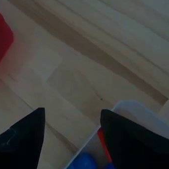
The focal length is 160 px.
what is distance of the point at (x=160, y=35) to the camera 25.0 centimetres.
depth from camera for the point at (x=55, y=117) 24.3 centimetres.
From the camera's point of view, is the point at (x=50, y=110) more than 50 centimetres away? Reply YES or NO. NO.
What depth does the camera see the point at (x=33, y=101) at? 24.7 centimetres.
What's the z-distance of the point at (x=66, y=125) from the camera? 24.1 centimetres.
